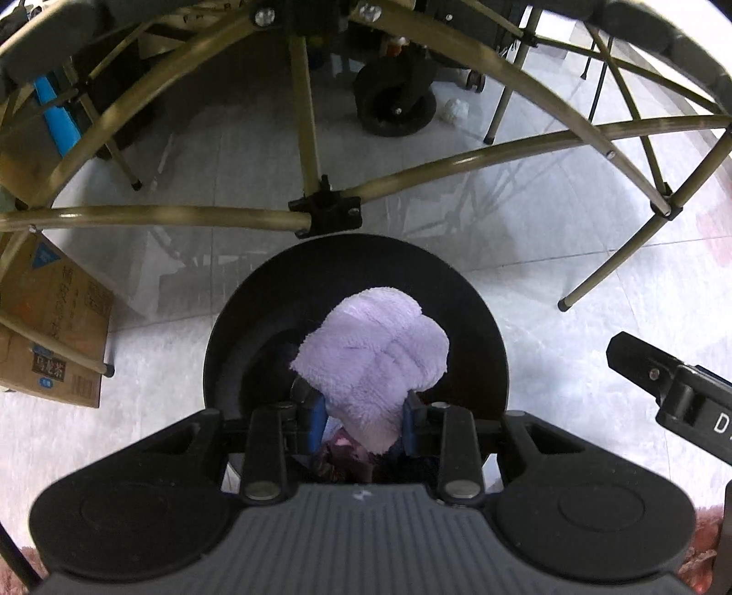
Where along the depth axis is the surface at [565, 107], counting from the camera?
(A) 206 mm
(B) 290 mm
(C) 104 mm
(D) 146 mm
(D) 146 mm
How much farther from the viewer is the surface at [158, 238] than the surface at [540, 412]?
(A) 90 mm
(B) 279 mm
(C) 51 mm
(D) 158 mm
(A) 90 mm
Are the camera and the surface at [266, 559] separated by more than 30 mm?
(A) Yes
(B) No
(A) Yes
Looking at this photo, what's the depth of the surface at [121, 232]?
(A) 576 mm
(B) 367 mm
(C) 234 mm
(A) 576 mm
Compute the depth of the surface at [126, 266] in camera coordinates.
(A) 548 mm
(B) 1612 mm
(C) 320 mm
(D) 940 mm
(A) 548 mm
